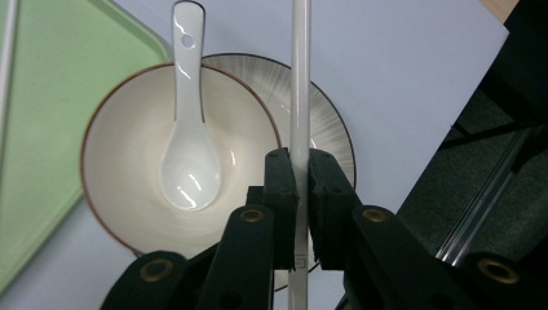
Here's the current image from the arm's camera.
Comparing how far the white chopstick located at (299, 78) and the surface at (189, 110) are from the camera, the farther is the surface at (189, 110).
Comparing how far the surface at (381, 202) and the white spoon located at (189, 149) are from the camera, the farther is the surface at (381, 202).
Comparing how far the surface at (116, 58) and the surface at (477, 25) are from the camera, the farther is the surface at (477, 25).
From the viewpoint of this photo, the surface at (286, 88) is 22.6cm away.
Between the white chopstick located at (299, 78) and the white spoon located at (189, 149), the distance is 12.3cm.
